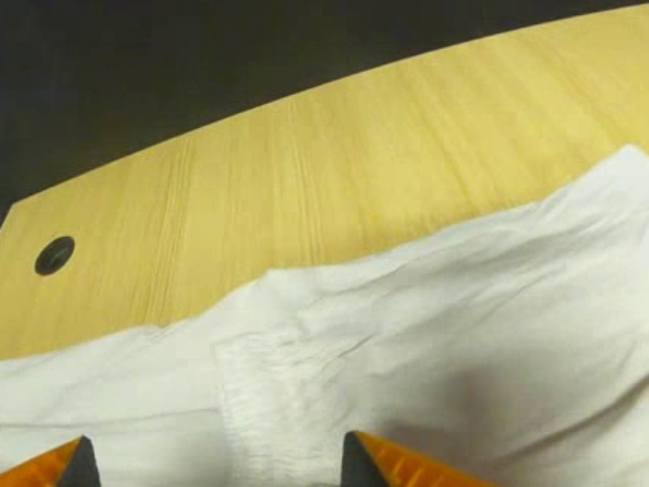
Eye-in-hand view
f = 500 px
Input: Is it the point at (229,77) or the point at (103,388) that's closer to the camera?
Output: the point at (103,388)
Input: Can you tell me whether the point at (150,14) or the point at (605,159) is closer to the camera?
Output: the point at (605,159)
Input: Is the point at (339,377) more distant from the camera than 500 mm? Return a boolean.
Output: false
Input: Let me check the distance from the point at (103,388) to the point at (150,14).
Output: 346 mm
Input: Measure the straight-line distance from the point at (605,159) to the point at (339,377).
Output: 244 mm
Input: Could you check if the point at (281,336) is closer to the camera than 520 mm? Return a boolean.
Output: true
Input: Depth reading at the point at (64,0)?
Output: 317 mm
